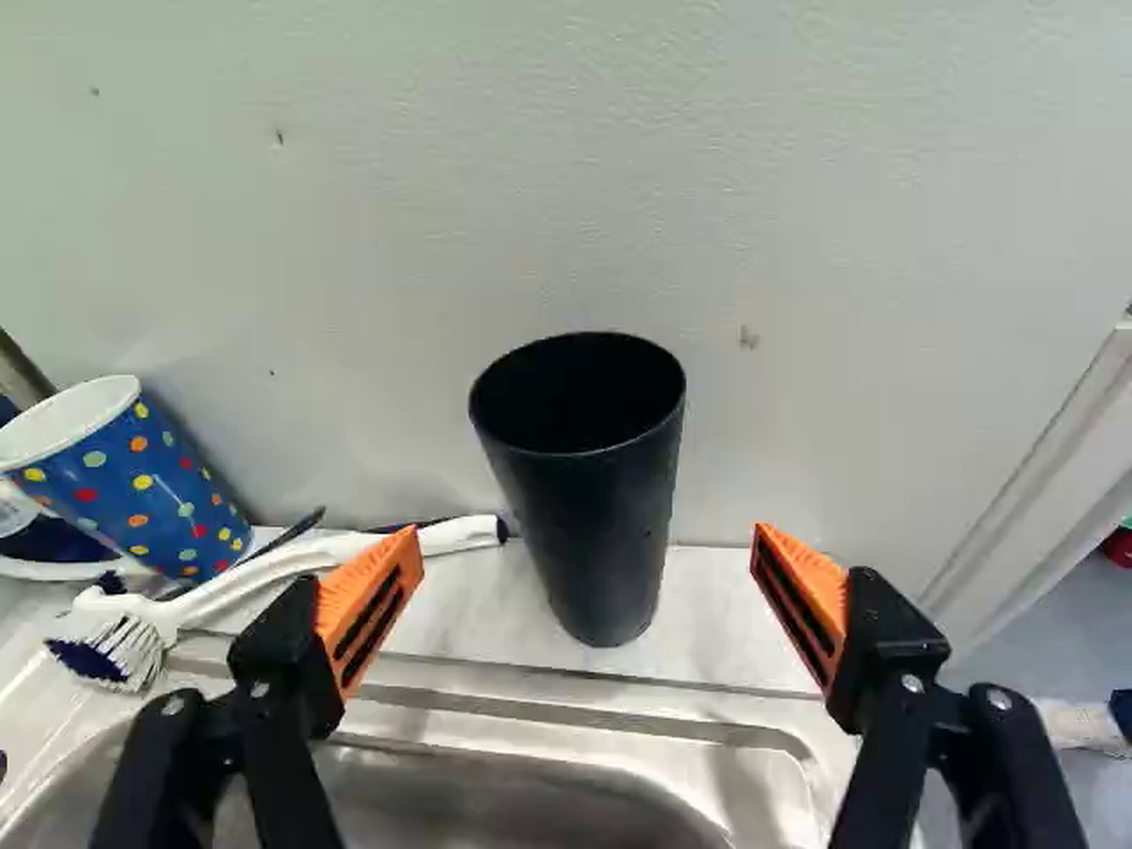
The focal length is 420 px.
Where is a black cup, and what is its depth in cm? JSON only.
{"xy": [589, 504], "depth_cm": 15.9}
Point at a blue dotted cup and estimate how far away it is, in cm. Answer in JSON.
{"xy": [158, 492], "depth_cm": 27.1}
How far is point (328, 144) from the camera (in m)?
0.174
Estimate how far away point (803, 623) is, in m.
0.139
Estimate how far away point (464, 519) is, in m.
0.314
